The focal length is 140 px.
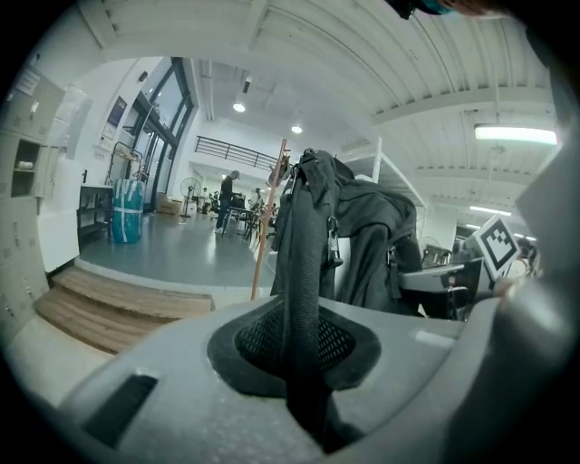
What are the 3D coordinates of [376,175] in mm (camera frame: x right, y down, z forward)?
(739, -455, 1004)

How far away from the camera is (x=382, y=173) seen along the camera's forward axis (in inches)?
50.83

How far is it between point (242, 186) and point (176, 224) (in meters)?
3.755

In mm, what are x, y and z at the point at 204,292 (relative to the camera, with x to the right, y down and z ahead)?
(-877, 656, 1195)

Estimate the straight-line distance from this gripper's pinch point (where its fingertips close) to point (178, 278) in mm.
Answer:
1653

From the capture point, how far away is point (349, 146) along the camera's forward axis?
6.296 metres

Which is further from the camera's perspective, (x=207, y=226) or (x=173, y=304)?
(x=207, y=226)

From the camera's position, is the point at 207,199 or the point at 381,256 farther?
the point at 207,199

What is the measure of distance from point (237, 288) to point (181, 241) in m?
1.680

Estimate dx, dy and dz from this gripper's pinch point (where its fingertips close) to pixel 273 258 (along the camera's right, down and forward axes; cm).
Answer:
(-30.9, 49.7, 233.3)

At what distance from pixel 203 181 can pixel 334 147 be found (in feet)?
23.311

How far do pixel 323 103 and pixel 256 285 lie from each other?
224.9 cm

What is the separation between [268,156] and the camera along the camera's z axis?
6.384 meters

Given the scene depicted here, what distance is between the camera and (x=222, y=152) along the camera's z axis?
5.441 metres

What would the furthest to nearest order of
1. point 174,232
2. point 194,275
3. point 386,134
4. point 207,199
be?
point 207,199 → point 174,232 → point 386,134 → point 194,275

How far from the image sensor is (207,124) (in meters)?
4.791

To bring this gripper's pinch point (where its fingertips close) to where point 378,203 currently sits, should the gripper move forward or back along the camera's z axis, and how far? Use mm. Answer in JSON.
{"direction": "forward", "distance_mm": 53}

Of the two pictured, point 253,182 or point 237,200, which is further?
point 253,182

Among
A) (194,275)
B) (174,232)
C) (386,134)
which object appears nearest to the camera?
(194,275)

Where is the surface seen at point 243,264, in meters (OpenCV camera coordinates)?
(-0.696, 0.534, 1.953)

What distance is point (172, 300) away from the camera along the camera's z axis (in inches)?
37.42

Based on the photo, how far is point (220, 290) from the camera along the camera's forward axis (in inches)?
49.88

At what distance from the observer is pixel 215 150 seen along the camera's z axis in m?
5.278

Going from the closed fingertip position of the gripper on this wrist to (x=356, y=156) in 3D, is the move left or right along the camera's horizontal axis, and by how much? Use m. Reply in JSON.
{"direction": "right", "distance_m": 0.687}

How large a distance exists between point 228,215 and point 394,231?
353.9 cm

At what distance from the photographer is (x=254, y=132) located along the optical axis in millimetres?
5802

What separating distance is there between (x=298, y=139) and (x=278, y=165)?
7.183 metres
